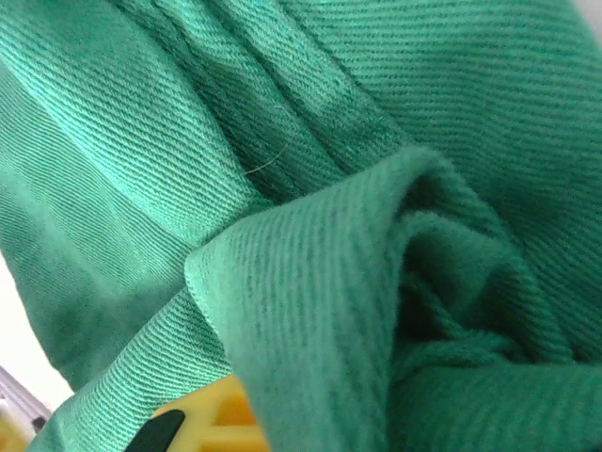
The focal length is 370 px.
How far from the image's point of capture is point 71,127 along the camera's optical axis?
90mm

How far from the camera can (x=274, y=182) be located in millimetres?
90

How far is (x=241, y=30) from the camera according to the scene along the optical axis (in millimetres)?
88

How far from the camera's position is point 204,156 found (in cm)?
8.6

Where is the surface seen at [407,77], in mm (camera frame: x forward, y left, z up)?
(77, -22, 32)

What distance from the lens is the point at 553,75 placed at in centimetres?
6.6

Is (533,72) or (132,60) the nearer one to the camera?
(533,72)

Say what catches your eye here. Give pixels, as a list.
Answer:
- pants (309, 310)

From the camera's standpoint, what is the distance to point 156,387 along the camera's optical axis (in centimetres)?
9.8

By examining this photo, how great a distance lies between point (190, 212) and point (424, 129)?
0.057 metres

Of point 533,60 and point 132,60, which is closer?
point 533,60

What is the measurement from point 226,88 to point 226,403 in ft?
0.233

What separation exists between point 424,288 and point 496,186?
0.085 ft

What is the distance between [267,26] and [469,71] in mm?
46

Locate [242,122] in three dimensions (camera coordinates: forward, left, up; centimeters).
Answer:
(9.0, 1.4, 2.6)

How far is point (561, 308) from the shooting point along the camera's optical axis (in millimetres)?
75

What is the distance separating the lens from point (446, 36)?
7.2cm
